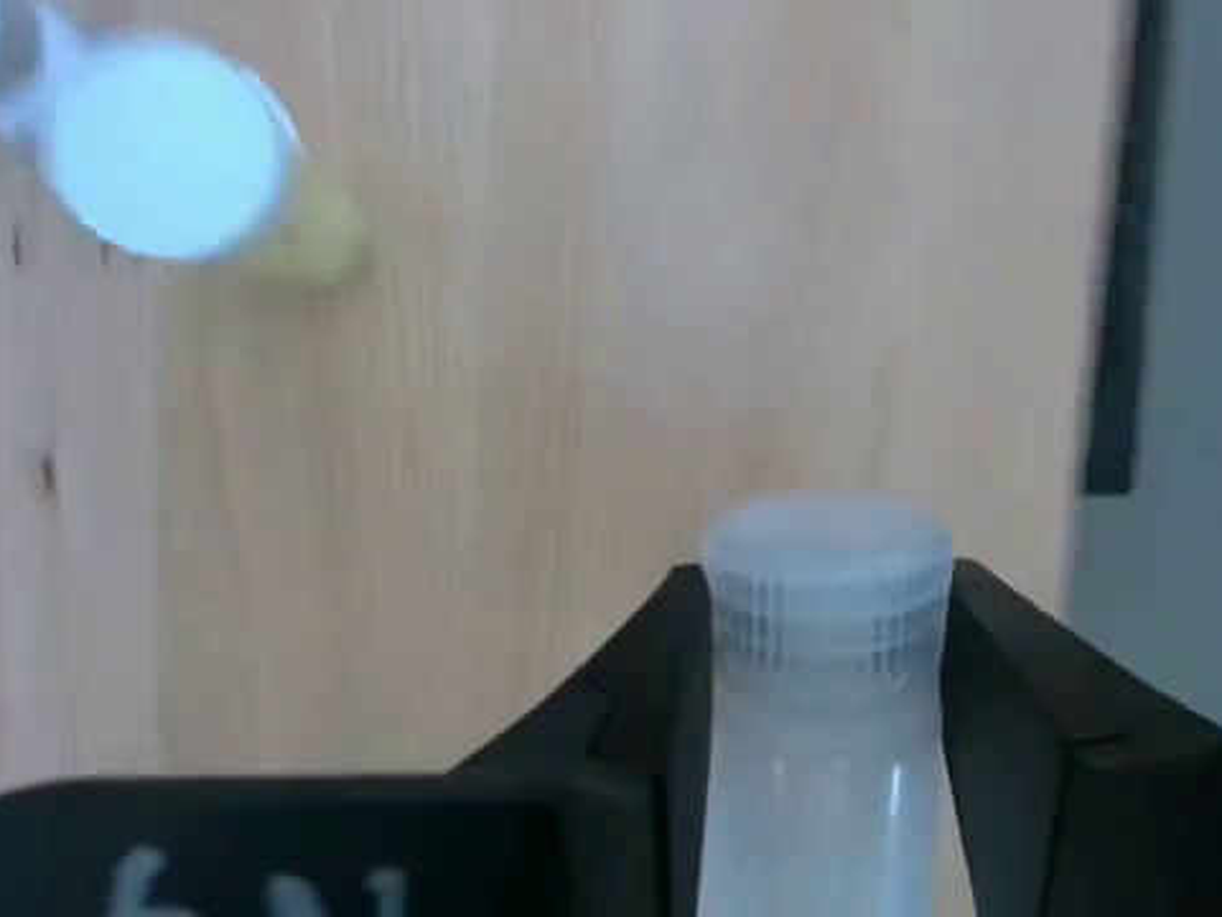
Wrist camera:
Reading the image from its top edge downward, does the small pale bottle near <179, 169> come after the ribbed cap near <823, 564>?
(a) no (b) yes

a

If the camera image were flipped horizontally, on which side of the small pale bottle near <179, 169> would the ribbed cap near <823, 564> appear, right or left?
(a) left (b) right

a

Which side of the small pale bottle near <179, 169>, left or right from the camera's view, is nearer to the ribbed cap near <823, 564> for a hand to reach in?
(a) right (b) left

a

